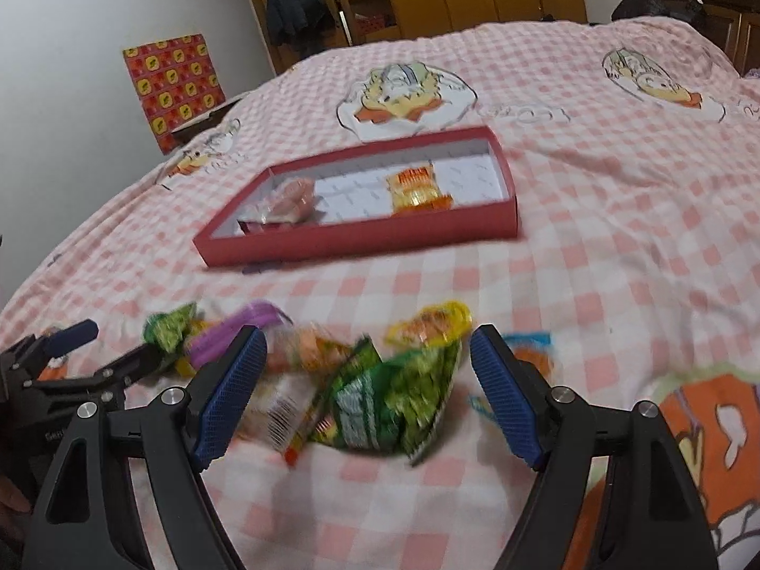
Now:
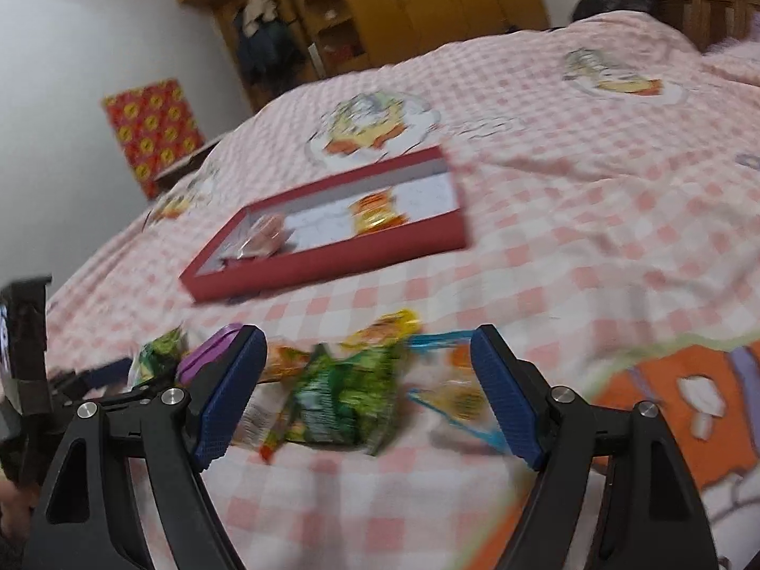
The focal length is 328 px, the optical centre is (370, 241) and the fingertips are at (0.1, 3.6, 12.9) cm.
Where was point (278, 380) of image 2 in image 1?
[308, 374]
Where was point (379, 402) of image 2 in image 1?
[431, 409]
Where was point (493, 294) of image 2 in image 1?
[549, 295]
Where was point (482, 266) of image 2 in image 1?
[537, 263]
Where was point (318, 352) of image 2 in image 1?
[360, 347]
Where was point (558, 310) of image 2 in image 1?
[615, 322]
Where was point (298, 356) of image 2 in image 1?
[336, 349]
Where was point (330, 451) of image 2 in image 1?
[364, 457]
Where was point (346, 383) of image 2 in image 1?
[393, 386]
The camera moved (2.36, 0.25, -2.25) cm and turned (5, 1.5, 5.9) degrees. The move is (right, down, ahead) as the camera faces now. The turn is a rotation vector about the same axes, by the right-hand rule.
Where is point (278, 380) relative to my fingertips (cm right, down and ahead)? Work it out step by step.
Match in image 1: (308, 374)
Lens distortion: too large to triangulate
Estimated depth ≈ 15.5 cm
Right of the camera ≈ -4.8 cm
Down from the camera ≈ 7.3 cm
From the fingertips = (right, down, depth) − fingertips = (-4.8, 7.3, 15.5) − (0.1, 3.6, 12.9) = (-4.9, 3.7, 2.6) cm
Between the fingers? no
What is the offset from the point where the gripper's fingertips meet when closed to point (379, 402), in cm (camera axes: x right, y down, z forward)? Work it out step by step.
Match in image 1: (431, 409)
Lens distortion: too large to triangulate
Estimated depth ≈ 13.5 cm
Right of the camera ≈ 0.4 cm
Down from the camera ≈ 7.2 cm
From the fingertips = (right, down, depth) − fingertips = (0.4, 7.2, 13.5) − (0.1, 3.6, 12.9) = (0.3, 3.6, 0.6) cm
Between the fingers? no
